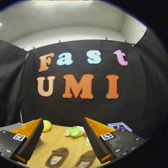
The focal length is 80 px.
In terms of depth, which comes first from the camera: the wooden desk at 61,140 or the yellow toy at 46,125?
the wooden desk

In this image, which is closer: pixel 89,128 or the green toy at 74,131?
pixel 89,128

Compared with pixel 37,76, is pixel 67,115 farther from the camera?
no

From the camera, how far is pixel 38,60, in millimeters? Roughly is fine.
1017 mm

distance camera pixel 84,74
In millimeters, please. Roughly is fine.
901 mm

